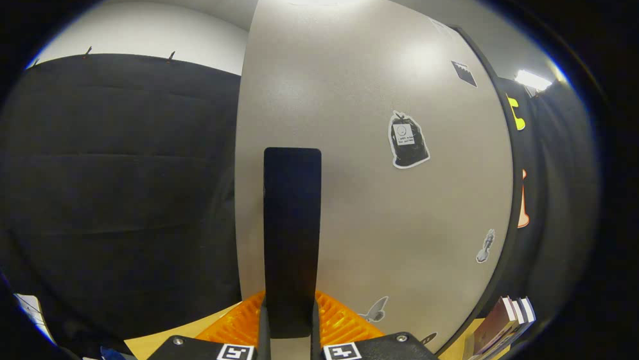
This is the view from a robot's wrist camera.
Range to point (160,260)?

Somewhere near 28.8 in.

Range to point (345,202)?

Somewhere near 6.4 in.

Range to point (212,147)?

Somewhere near 41.4 in.

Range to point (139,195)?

Somewhere near 27.6 in.

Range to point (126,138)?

Somewhere near 25.5 in.

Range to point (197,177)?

Somewhere near 38.1 in.

